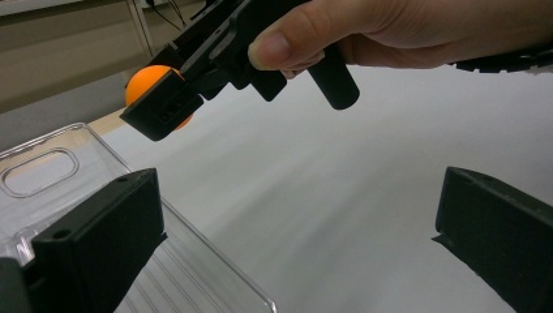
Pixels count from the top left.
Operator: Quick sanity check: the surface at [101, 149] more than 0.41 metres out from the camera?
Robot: No
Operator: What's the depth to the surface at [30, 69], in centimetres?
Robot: Around 148.2 centimetres.
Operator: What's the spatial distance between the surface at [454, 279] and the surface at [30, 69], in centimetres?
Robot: About 199.4 centimetres.
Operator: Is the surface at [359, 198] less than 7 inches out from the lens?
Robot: No
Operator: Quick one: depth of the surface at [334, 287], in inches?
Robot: It's 7.9 inches away.
